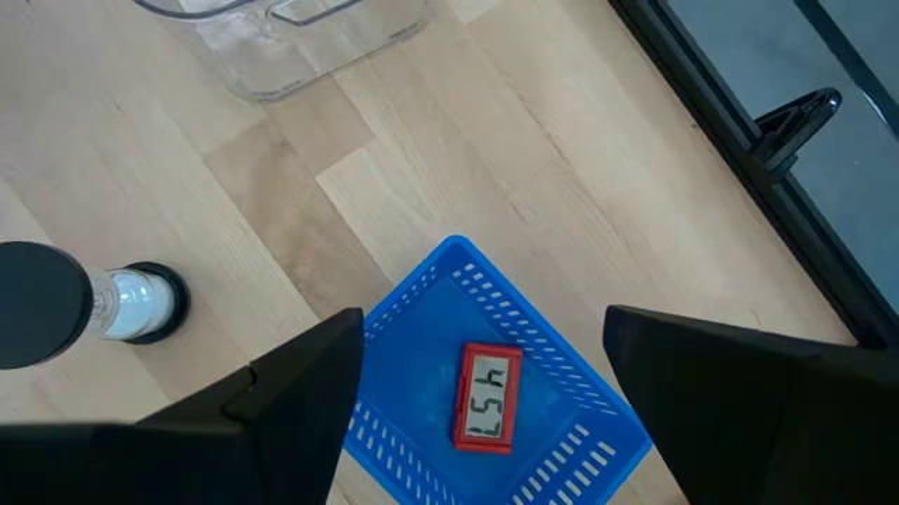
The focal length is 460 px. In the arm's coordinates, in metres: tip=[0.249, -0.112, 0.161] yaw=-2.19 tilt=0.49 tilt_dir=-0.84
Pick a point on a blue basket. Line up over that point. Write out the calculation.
Blue basket: at (454, 306)
Spot straight below the gripper: (431, 315)
Gap right in the picture ~ 0.015 m
Gap up in the picture ~ 0.005 m
Picture right, in the arm's axes = (cos(yaw), sin(yaw)) = (cos(-2.19), sin(-2.19)) = (-0.580, -0.814)
Picture up, in the arm's axes = (-sin(yaw), cos(yaw)) = (0.814, -0.580)
Move = gap right * picture right + gap up * picture up = 0.015 * (-0.580, -0.814) + 0.005 * (0.814, -0.580) = (-0.005, -0.015) m
New position = tip + move = (0.249, -0.112) + (-0.005, -0.015) = (0.244, -0.127) m
Distance to move = sqrt((-0.005)**2 + (-0.015)**2) = 0.016 m
Lined up to begin with (within 0.02 m)? 0.016 < 0.02, so yes
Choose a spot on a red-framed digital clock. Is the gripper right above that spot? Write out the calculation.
Red-framed digital clock: at (492, 362)
Spot straight below the gripper: (431, 315)
Gap right in the picture ~ 0.036 m
Gap up in the picture ~ -0.028 m
Picture right, in the arm's axes = (cos(yaw), sin(yaw)) = (cos(-2.19), sin(-2.19)) = (-0.580, -0.814)
Picture up, in the arm's axes = (-sin(yaw), cos(yaw)) = (0.814, -0.580)
Move = gap right * picture right + gap up * picture up = 0.036 * (-0.580, -0.814) + (-0.028) * (0.814, -0.580) = (-0.044, -0.013) m
New position = tip + move = (0.249, -0.112) + (-0.044, -0.013) = (0.205, -0.125) m
Distance to move = sqrt((-0.044)**2 + (-0.013)**2) = 0.046 m
Lined up (within 0.02 m)? 0.046 >= 0.02, so no
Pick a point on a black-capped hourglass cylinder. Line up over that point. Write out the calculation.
Black-capped hourglass cylinder: at (66, 300)
Spot straight below the gripper: (431, 315)
Gap right in the picture ~ -0.144 m
Gap up in the picture ~ 0.005 m
Picture right, in the arm's axes = (cos(yaw), sin(yaw)) = (cos(-2.19), sin(-2.19)) = (-0.580, -0.814)
Picture up, in the arm's axes = (-sin(yaw), cos(yaw)) = (0.814, -0.580)
Move = gap right * picture right + gap up * picture up = -0.144 * (-0.580, -0.814) + 0.005 * (0.814, -0.580) = (0.088, 0.114) m
New position = tip + move = (0.249, -0.112) + (0.088, 0.114) = (0.337, 0.002) m
Distance to move = sqrt(0.088**2 + 0.114**2) = 0.144 m
Lined up to begin with (within 0.02 m)? 0.144 >= 0.02, so no
